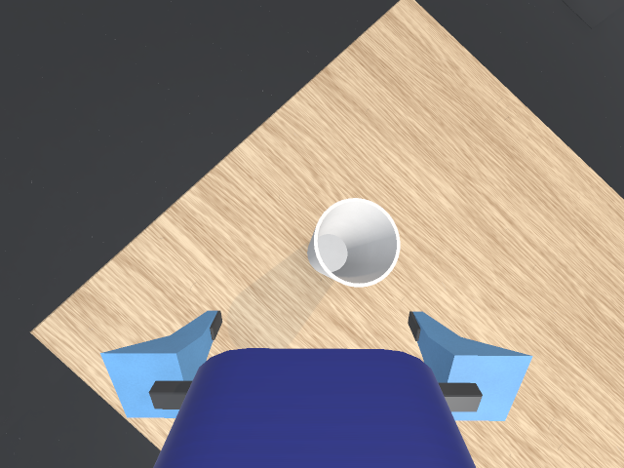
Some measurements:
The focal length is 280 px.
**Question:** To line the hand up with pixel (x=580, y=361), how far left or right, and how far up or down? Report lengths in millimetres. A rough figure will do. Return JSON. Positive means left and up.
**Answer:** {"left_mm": -350, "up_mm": -198}

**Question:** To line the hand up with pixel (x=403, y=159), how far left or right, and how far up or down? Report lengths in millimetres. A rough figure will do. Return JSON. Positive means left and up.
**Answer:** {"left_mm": -117, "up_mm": 44}

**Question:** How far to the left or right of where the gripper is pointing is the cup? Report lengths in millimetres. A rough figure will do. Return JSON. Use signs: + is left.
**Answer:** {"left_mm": -45}

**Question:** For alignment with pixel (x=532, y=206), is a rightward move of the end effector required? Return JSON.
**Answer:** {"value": true}

